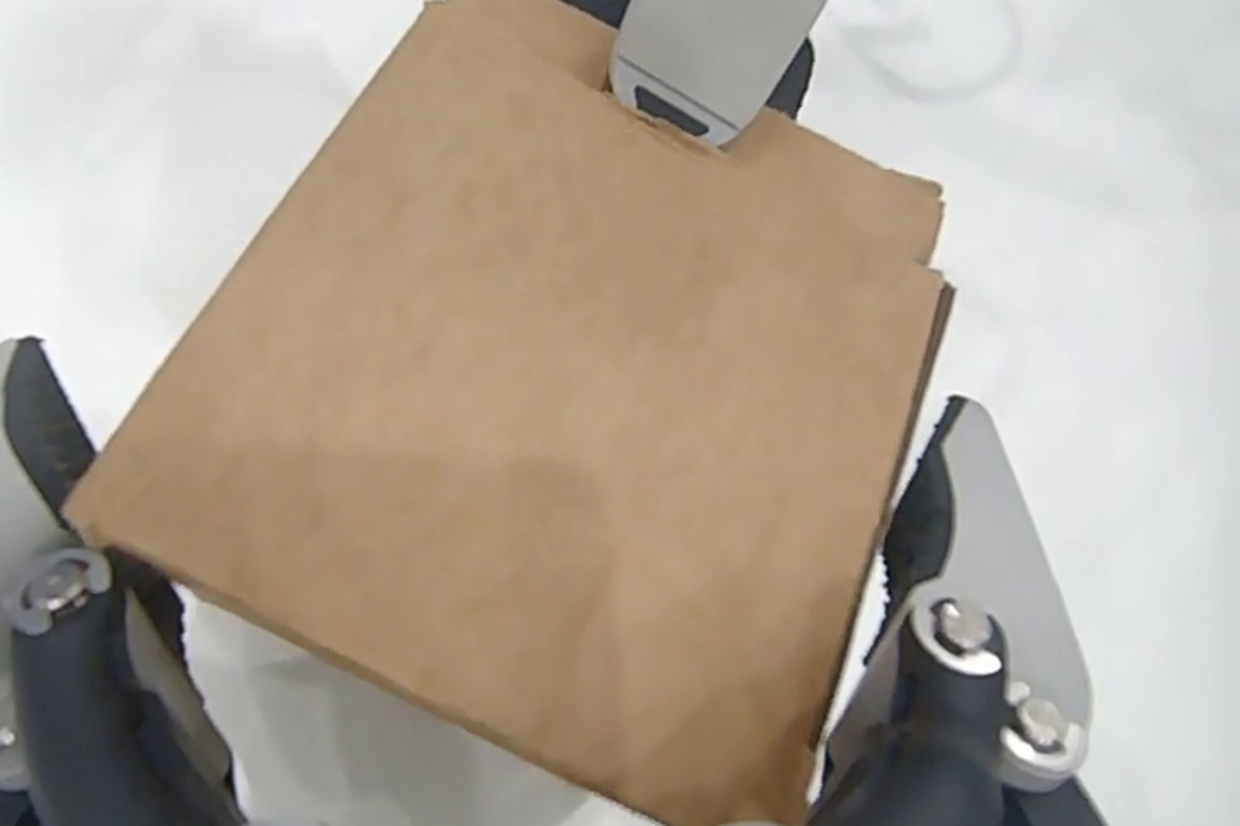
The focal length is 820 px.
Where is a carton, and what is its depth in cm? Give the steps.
Pixel: (540, 406)
Edge pixels: (259, 235), (873, 545)
Size in the image = √((873 − 259)² + (545 − 235)²) = 688 px
Physical size ≈ 8.1 cm
Distance from the camera = focal length × physical size ÷ size in the image = 820 × 8.1 ÷ 688 = 9.7 cm
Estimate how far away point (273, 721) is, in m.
0.145
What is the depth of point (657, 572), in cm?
8.7
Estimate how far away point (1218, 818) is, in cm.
17.5
